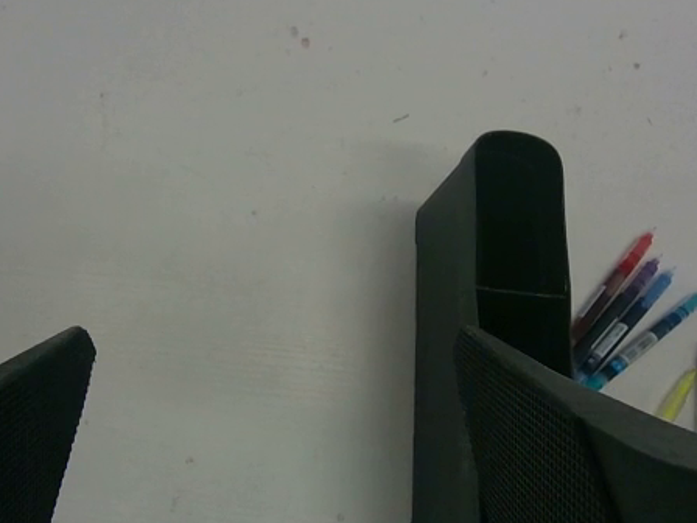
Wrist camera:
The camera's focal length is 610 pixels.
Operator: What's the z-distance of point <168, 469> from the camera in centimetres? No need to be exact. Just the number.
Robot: 33
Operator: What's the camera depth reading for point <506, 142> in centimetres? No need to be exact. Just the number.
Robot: 32
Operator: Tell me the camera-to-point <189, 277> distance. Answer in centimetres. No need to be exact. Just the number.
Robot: 36
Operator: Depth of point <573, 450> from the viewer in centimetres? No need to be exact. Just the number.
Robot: 9
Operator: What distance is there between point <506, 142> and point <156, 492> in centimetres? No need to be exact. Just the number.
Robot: 27
